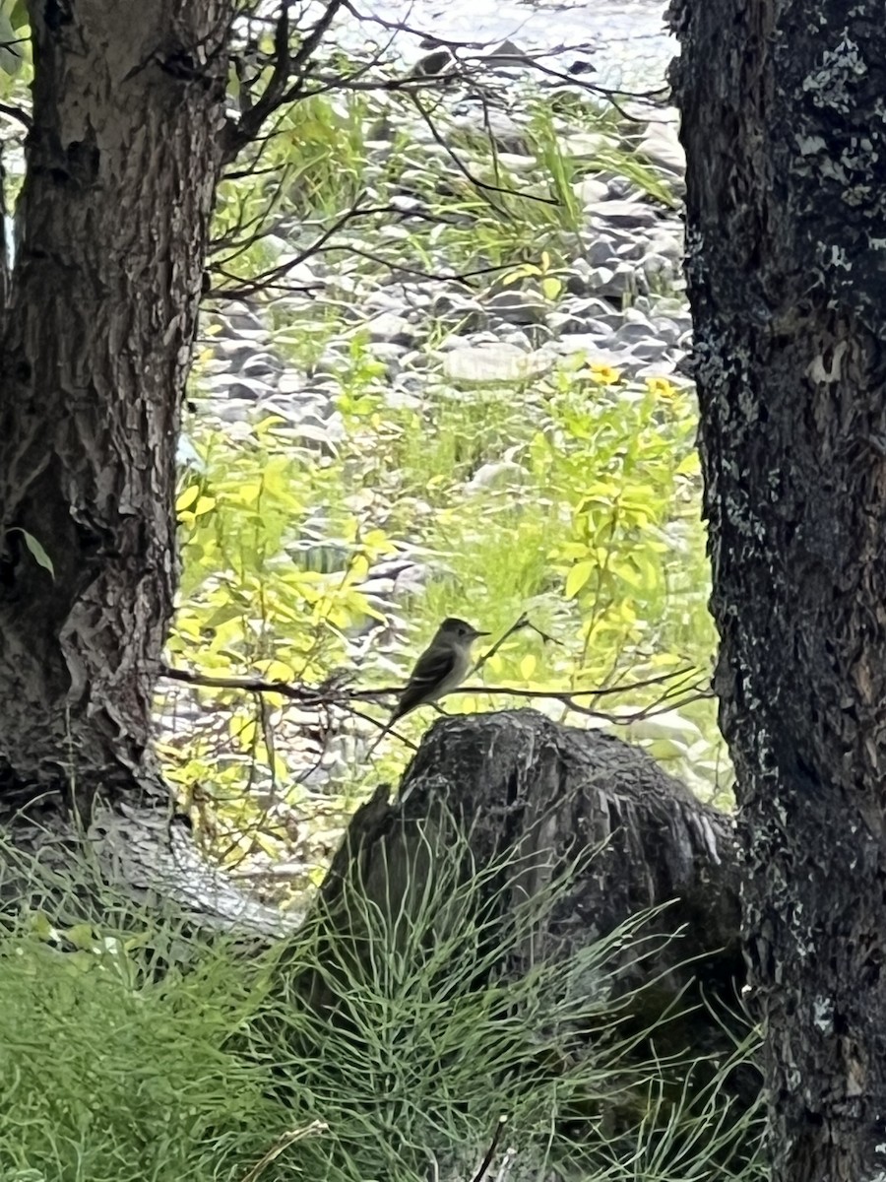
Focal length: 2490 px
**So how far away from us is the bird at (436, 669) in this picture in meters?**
About 2.21 m

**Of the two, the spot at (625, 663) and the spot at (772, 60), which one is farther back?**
The spot at (625, 663)

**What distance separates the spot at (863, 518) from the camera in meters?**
About 1.46 m

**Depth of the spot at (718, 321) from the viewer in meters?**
About 1.48 m

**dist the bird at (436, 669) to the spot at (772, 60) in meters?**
About 0.88 m

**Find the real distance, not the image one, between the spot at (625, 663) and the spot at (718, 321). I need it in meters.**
About 1.22 m

